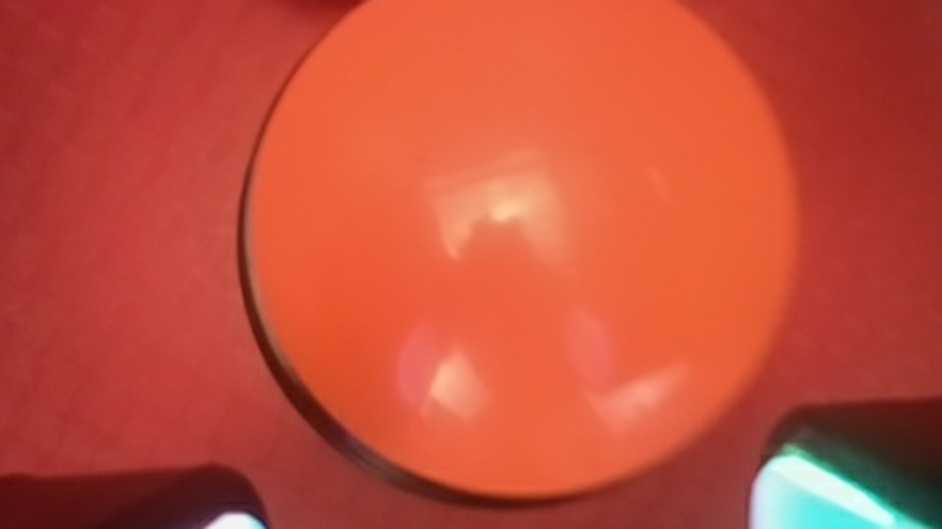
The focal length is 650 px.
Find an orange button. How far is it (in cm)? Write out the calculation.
Location: (520, 203)
Edges: (329, 33), (716, 420)
Size in pixels = sqrt((716 - 329)**2 + (420 - 33)**2) = 547 px
Actual size ~ 7.1 cm
Depth = focal length * actual size / size in pixels = 650 * 7.1 / 547 = 8.4 cm
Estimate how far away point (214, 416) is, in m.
0.111
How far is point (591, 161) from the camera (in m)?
0.082
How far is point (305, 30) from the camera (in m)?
0.114
